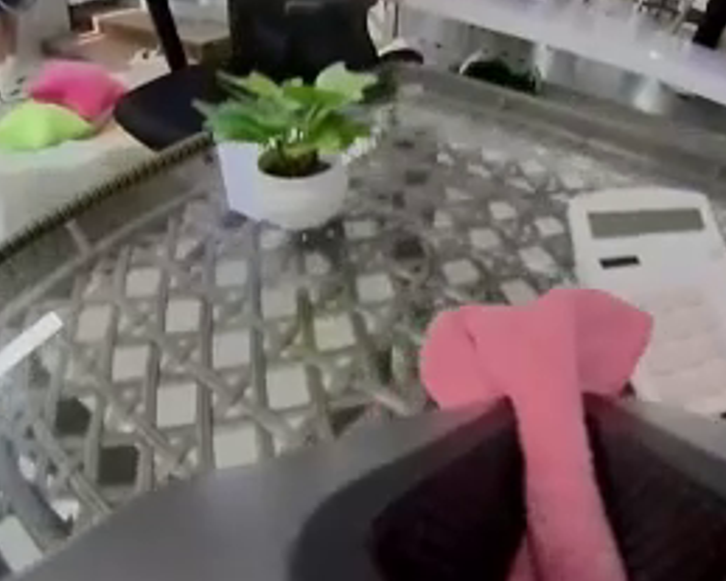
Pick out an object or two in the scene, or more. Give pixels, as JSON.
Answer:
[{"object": "pink cloth", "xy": [533, 357]}]

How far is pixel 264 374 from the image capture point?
0.766 feet

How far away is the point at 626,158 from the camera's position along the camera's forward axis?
37.9 cm

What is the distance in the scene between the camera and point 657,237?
22.2 cm

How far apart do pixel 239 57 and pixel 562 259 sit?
1191mm

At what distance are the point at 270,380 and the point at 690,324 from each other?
228 millimetres

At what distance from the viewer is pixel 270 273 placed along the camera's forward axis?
28.5 cm

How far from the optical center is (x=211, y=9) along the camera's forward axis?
2632 millimetres

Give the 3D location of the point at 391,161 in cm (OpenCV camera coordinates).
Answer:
(2.1, -11.6, 37.9)

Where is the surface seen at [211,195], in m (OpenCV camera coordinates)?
(-0.120, -0.069, 0.340)

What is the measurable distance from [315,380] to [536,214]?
0.700ft

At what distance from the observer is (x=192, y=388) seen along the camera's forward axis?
0.751 ft

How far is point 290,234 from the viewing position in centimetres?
31.1

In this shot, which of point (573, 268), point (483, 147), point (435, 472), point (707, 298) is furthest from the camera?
point (483, 147)

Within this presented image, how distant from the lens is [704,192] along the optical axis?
328 mm

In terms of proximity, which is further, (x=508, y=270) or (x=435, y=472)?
(x=508, y=270)

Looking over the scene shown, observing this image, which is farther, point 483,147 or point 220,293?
point 483,147

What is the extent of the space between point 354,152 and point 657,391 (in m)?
0.318
